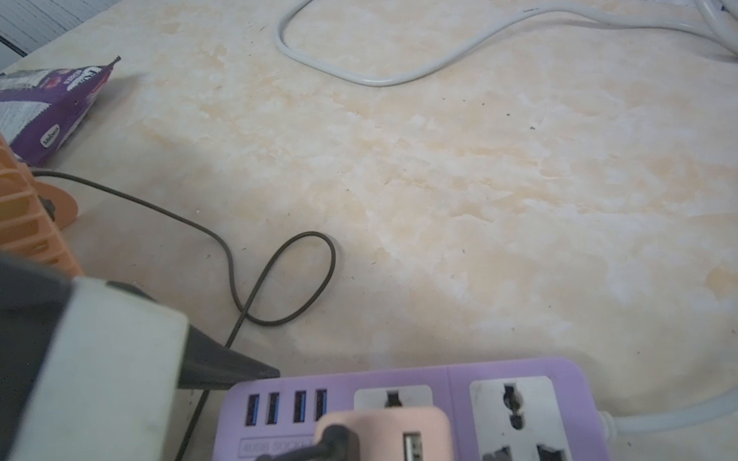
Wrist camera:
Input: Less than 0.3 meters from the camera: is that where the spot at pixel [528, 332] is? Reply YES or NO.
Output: YES
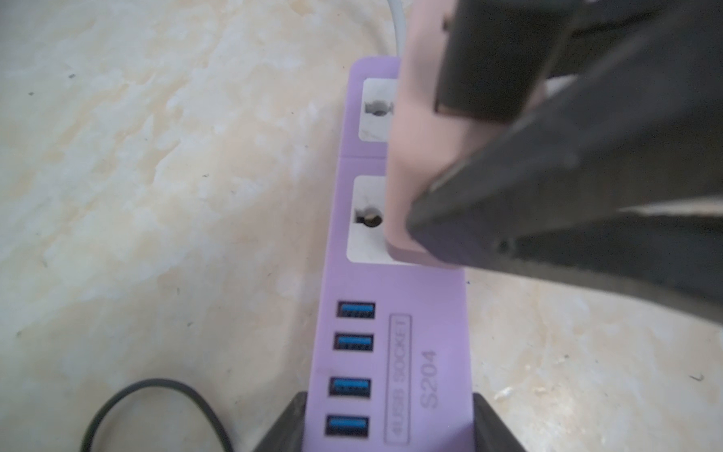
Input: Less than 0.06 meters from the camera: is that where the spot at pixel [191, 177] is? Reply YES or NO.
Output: NO
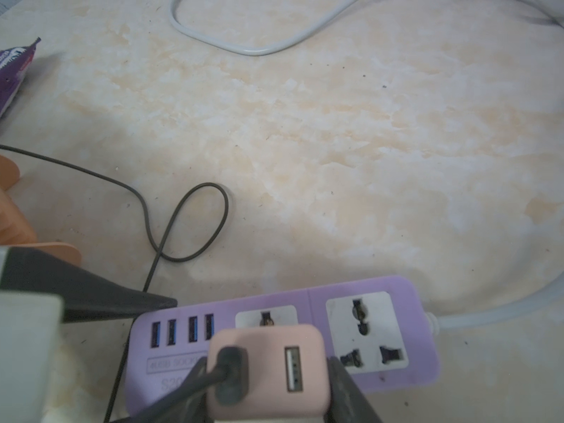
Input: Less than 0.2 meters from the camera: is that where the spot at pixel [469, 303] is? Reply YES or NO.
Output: YES
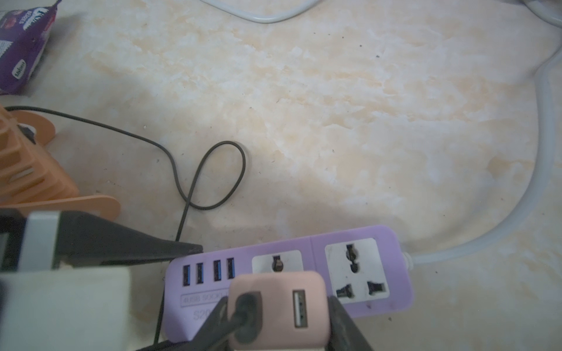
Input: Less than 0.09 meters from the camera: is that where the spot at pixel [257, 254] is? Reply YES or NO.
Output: NO
